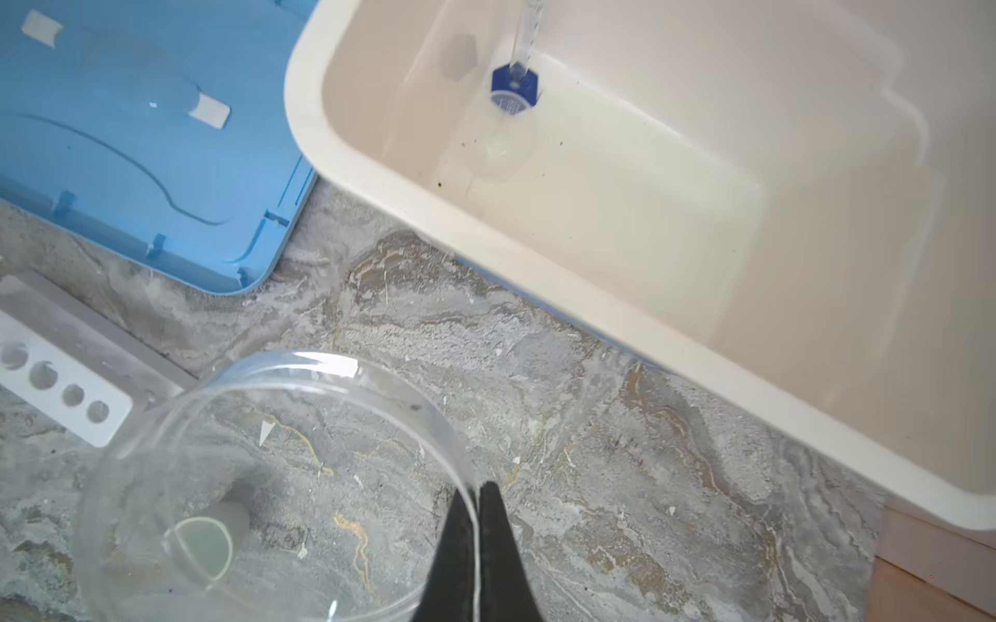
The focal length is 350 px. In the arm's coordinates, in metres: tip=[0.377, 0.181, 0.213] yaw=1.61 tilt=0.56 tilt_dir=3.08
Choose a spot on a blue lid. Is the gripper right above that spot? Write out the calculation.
Blue lid: at (188, 195)
Where the gripper would land: (455, 390)
Gap right in the picture ≈ -0.211 m
Gap up in the picture ≈ 0.147 m
Picture right, in the arm's axes = (cos(yaw), sin(yaw)) = (cos(1.61), sin(1.61)) = (-0.039, 0.999)
Picture up, in the arm's axes = (-sin(yaw), cos(yaw)) = (-0.999, -0.039)
Move = gap right × picture right + gap up × picture up = -0.211 × (-0.039, 0.999) + 0.147 × (-0.999, -0.039) = (-0.139, -0.217) m
New position = tip + move = (0.377, 0.181) + (-0.139, -0.217) = (0.238, -0.036) m
Distance to move = √((-0.139)² + (-0.217)²) = 0.258 m
Lined up (within 0.02 m)? 0.258 ≥ 0.02, so no
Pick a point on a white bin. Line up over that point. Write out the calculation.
White bin: at (745, 208)
Where the gripper would land: (455, 390)
Gap right in the picture ≈ 0.261 m
Gap up in the picture ≈ 0.149 m
Picture right, in the arm's axes = (cos(yaw), sin(yaw)) = (cos(1.61), sin(1.61)) = (-0.039, 0.999)
Picture up, in the arm's axes = (-sin(yaw), cos(yaw)) = (-0.999, -0.039)
Move = gap right × picture right + gap up × picture up = 0.261 × (-0.039, 0.999) + 0.149 × (-0.999, -0.039) = (-0.159, 0.255) m
New position = tip + move = (0.377, 0.181) + (-0.159, 0.255) = (0.218, 0.436) m
Distance to move = √((-0.159)² + 0.255²) = 0.301 m
Already lined up (within 0.02 m)? 0.301 ≥ 0.02, so no
